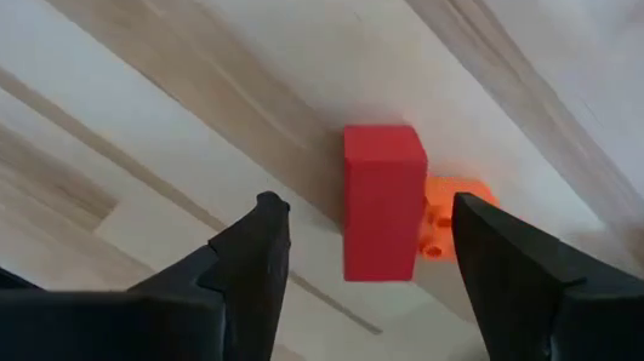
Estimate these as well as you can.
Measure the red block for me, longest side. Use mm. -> 62 millimetres.
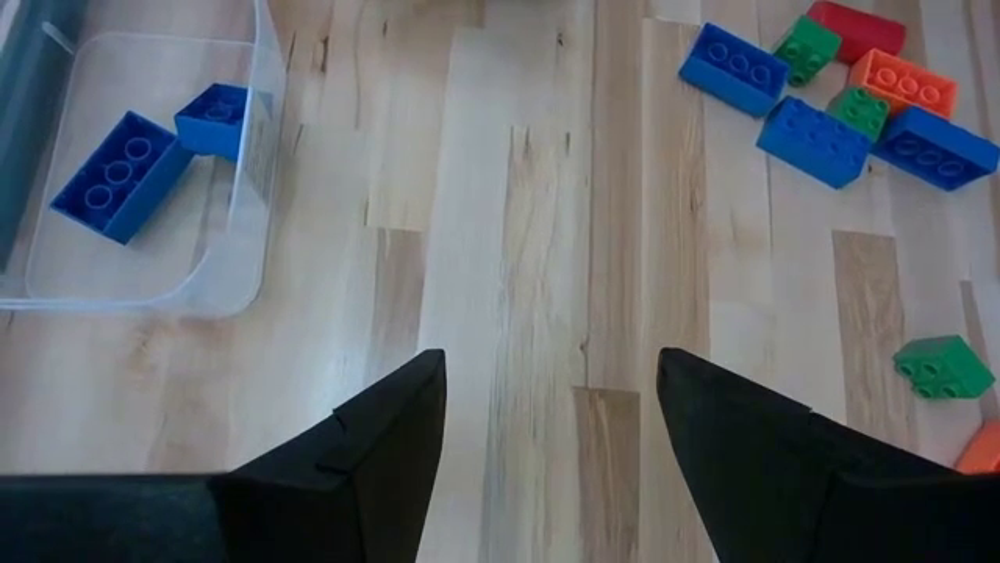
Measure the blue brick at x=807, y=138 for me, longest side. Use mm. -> 68 millimetres.
